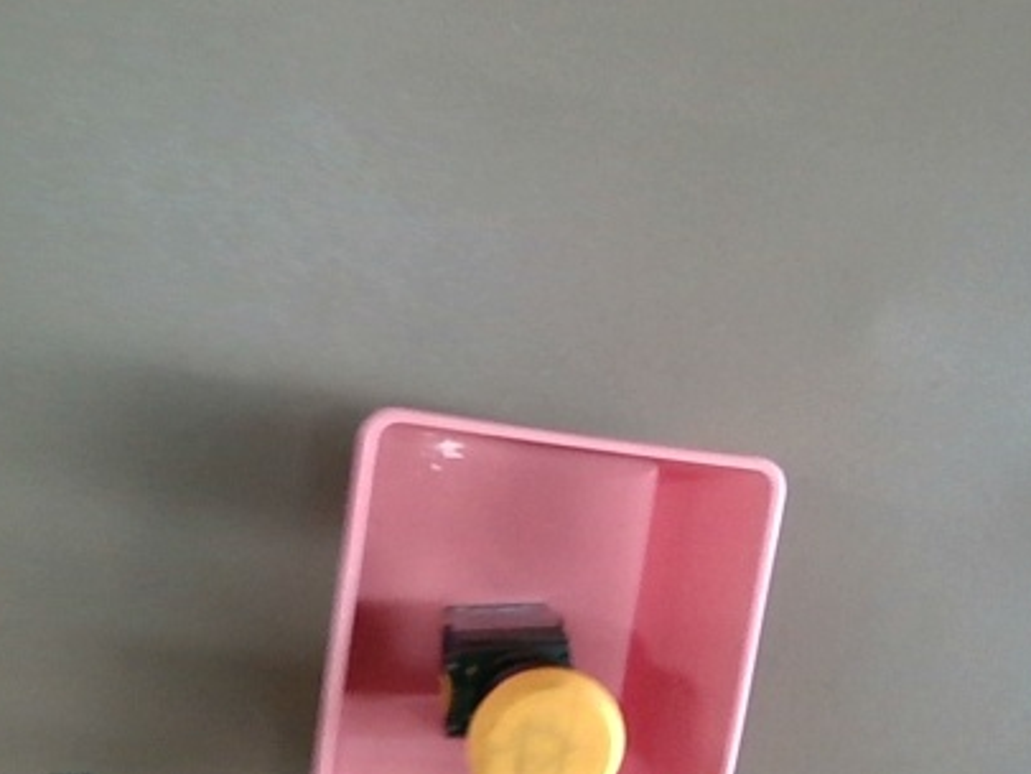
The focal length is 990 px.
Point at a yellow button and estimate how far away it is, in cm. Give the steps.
Position in the image: (546, 739)
Edge pixels: (467, 744), (624, 744)
Size in the image = 624 - 467 = 157 px
True size ~ 3.9 cm
Distance from the camera = focal length * true size / size in the image = 990 * 3.9 / 157 = 24.6 cm
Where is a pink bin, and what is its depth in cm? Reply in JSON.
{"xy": [642, 541], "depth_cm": 31.9}
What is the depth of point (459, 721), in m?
0.275
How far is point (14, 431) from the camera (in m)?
0.289
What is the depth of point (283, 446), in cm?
30.1
